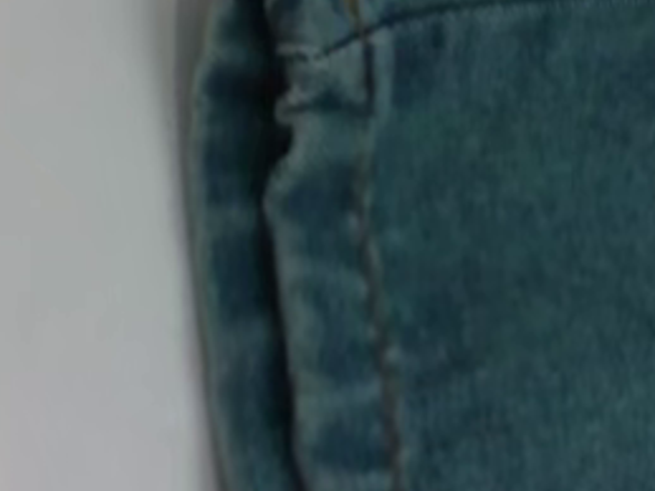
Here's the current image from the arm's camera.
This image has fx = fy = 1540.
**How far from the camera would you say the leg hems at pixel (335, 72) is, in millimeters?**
199 mm

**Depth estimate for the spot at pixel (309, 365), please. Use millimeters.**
195 mm

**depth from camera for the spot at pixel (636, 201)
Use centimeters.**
24.4 cm

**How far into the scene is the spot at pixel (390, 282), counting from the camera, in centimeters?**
21.0 cm

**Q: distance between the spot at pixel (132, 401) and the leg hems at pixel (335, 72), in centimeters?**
4.9 cm

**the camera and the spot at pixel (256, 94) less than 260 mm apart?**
Yep

